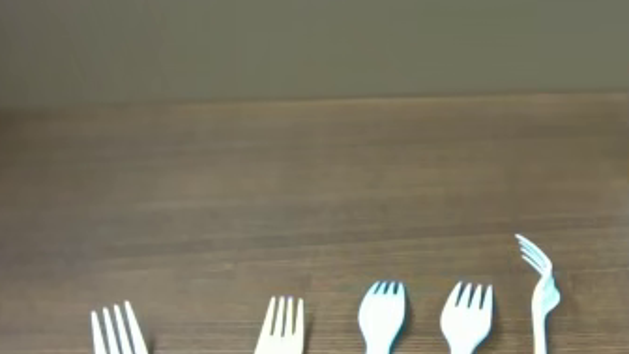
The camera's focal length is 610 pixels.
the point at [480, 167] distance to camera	48.2 cm
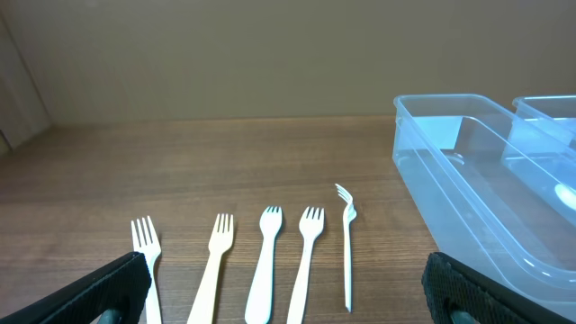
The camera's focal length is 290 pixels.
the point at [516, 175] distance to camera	40.4 cm
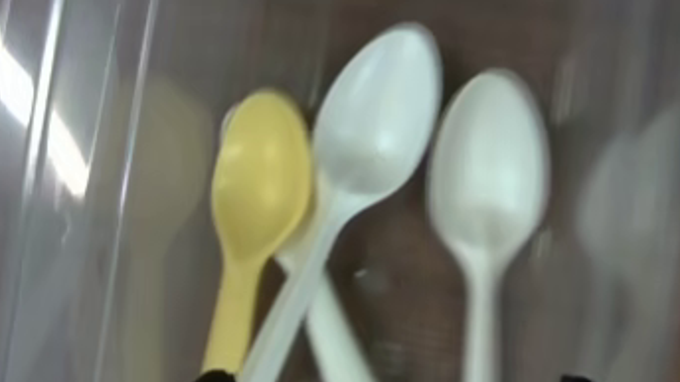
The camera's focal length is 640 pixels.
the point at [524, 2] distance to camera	21.7 cm
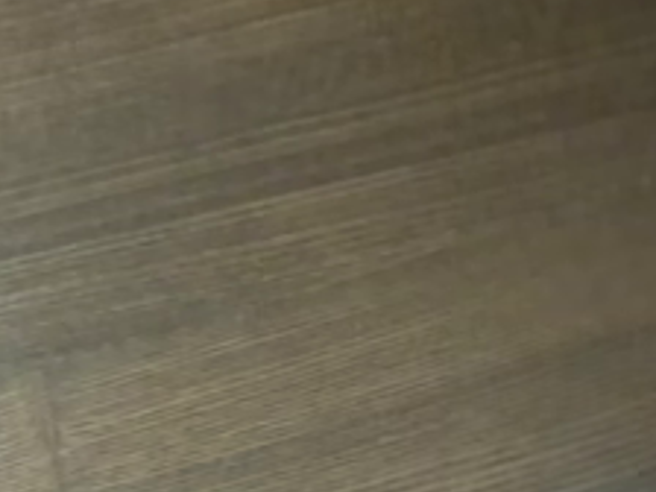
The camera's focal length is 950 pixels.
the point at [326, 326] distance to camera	35.8 cm
